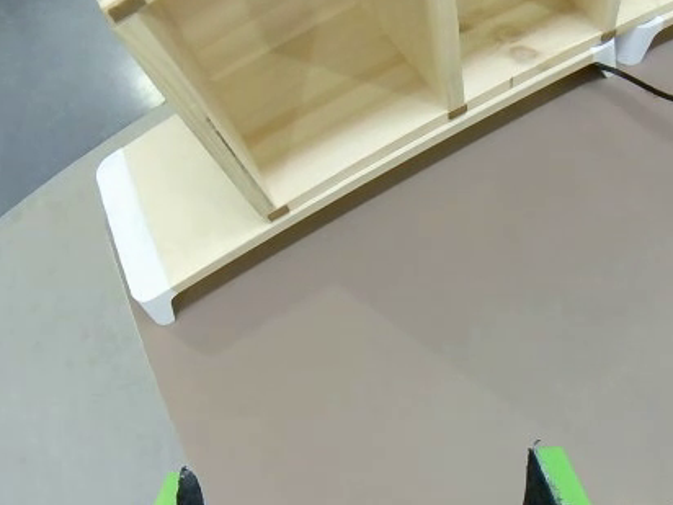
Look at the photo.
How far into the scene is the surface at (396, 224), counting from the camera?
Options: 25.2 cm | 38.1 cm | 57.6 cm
57.6 cm
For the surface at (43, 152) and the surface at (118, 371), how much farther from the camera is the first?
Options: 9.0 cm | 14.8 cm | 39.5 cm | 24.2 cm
39.5 cm
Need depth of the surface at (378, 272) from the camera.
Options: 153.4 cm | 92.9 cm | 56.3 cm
56.3 cm
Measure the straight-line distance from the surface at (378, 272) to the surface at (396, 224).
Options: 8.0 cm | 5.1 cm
5.1 cm
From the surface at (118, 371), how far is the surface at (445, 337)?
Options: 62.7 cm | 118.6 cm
118.6 cm
